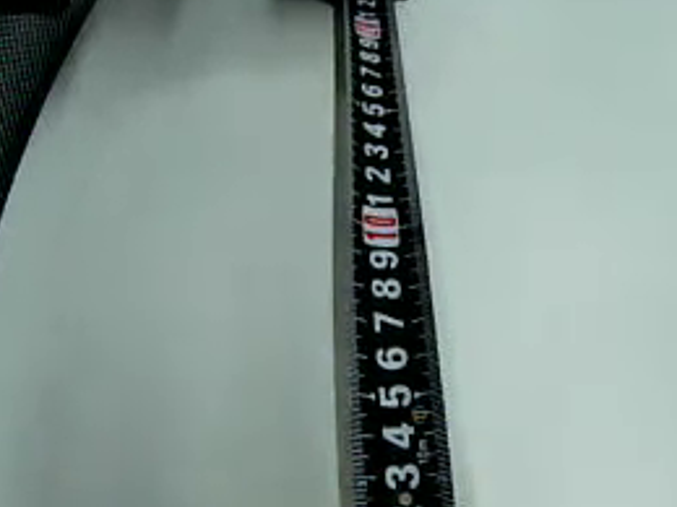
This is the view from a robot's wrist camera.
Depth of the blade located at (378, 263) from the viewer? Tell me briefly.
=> The depth is 5.9 in.
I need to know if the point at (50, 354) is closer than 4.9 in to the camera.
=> no
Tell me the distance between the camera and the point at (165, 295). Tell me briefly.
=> Approximately 6.6 in.
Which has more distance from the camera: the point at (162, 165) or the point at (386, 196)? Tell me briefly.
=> The point at (162, 165) is deeper.
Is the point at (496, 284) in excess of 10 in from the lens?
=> no
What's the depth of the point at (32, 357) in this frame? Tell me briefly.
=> 6.5 in from the camera.
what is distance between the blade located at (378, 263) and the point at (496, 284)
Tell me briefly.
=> Best guess: 1.4 in.
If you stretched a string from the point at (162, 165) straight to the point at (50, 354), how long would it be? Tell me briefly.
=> Just about 3.1 in.
